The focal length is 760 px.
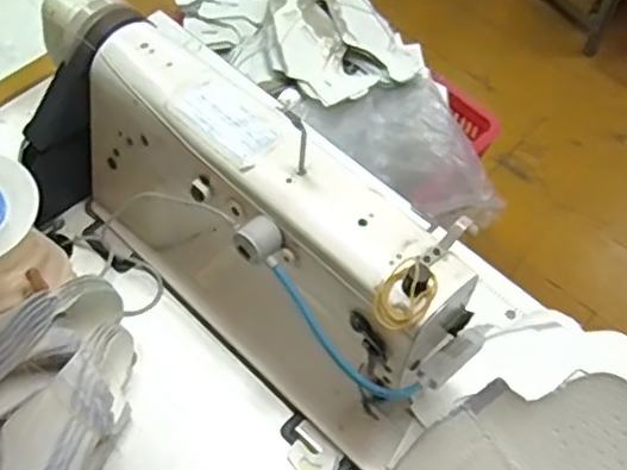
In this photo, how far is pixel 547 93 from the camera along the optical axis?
1.797 m

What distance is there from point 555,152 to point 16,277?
4.353 feet

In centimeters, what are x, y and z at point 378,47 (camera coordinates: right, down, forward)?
(10.2, -29.5, 122.2)

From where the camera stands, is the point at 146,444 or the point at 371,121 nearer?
the point at 146,444

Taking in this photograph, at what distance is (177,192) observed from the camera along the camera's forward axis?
779mm

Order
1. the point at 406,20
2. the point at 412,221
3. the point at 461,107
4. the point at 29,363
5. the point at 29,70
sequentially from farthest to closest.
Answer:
the point at 406,20 → the point at 461,107 → the point at 29,70 → the point at 29,363 → the point at 412,221

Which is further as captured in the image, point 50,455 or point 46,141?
point 46,141

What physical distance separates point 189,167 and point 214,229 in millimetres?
132

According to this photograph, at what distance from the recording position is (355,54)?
1.187 metres

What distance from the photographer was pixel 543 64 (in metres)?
1.892

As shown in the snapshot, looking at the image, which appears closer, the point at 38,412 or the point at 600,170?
the point at 38,412

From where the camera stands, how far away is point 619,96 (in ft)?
5.880

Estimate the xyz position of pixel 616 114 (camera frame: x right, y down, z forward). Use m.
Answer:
(0.685, -0.269, 1.777)

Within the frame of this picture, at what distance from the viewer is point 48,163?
799 millimetres

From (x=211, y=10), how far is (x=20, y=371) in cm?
76.6

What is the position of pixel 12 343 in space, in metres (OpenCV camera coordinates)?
(-0.288, 0.104, 0.705)

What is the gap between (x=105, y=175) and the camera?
832mm

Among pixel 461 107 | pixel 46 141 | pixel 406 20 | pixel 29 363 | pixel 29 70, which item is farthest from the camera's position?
pixel 406 20

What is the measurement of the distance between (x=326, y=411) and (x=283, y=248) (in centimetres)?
20.3

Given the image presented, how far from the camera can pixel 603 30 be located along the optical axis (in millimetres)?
1909

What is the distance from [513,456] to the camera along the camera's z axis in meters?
0.320

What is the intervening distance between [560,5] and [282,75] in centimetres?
111.0

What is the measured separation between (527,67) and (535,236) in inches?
16.63
